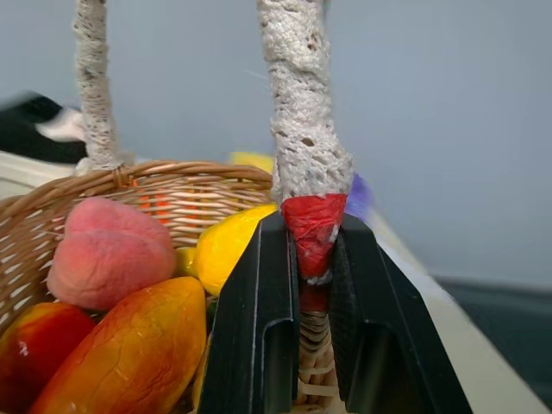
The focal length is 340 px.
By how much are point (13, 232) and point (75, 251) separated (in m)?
0.049

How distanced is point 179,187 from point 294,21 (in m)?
0.189

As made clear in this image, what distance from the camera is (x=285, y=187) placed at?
0.075 meters

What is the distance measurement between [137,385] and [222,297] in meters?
0.090

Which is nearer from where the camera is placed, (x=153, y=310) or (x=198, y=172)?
(x=153, y=310)

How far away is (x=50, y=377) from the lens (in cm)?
14.3

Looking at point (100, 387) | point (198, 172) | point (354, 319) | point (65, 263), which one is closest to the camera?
point (354, 319)

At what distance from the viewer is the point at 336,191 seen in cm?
7.4

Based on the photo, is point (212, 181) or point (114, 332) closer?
point (114, 332)

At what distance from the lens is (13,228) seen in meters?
0.192

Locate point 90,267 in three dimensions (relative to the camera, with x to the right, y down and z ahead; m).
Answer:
(-0.094, 0.032, 0.174)

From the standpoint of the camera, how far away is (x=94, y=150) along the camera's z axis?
0.219 meters

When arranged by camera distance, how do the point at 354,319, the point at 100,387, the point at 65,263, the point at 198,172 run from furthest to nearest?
1. the point at 198,172
2. the point at 65,263
3. the point at 100,387
4. the point at 354,319

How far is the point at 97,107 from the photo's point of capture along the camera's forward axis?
0.675 ft

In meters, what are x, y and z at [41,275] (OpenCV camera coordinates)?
(-0.141, 0.043, 0.206)

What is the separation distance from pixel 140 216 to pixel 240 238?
65mm

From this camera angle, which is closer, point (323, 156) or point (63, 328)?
point (323, 156)

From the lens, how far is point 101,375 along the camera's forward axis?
0.402ft

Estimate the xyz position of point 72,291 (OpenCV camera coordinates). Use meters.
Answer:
(-0.102, 0.043, 0.172)

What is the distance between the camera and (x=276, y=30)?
0.075 m

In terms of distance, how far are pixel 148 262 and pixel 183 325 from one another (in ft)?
0.173

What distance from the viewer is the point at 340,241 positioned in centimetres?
7.5

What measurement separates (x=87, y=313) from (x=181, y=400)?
67mm
